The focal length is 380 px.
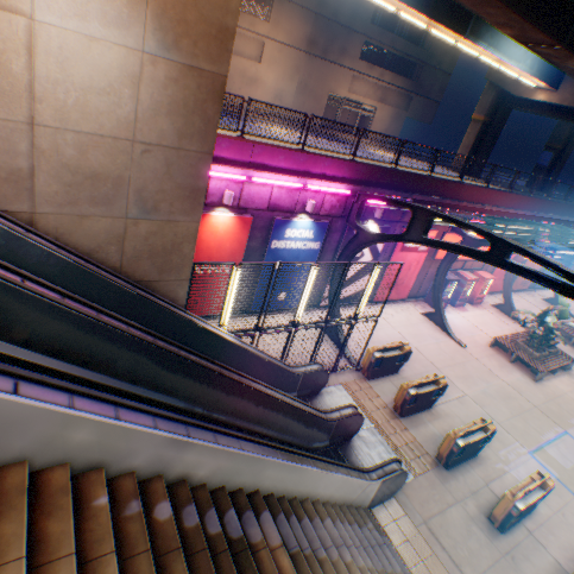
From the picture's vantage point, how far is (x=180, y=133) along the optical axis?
716cm

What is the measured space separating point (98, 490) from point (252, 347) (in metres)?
6.85

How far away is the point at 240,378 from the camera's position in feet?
27.6

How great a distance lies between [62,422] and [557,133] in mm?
48730

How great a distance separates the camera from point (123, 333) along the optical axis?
6.12 m

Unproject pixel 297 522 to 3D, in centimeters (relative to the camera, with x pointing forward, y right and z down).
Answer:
(704, 21, 413)

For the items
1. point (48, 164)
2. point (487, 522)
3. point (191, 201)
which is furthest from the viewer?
point (487, 522)

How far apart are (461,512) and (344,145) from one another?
82.2 feet

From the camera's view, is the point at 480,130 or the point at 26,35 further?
the point at 480,130

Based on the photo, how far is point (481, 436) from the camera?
40.0ft

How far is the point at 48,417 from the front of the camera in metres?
3.93

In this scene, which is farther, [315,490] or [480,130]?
[480,130]

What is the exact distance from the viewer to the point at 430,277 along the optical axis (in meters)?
21.9

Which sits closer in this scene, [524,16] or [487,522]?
[487,522]

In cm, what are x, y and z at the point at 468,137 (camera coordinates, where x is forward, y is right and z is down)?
(3176, 1594, -1318)

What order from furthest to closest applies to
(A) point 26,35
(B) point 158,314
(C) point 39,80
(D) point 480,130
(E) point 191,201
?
(D) point 480,130, (B) point 158,314, (E) point 191,201, (C) point 39,80, (A) point 26,35

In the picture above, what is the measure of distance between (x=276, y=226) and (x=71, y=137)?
28.6ft

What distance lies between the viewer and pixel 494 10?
1367 cm

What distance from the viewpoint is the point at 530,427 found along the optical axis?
49.3ft

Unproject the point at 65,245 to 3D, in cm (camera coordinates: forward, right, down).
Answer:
(737, -418, -82)

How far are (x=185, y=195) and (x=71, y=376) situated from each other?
3.93m

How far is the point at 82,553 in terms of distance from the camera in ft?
12.9

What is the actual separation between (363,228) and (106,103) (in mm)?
10136
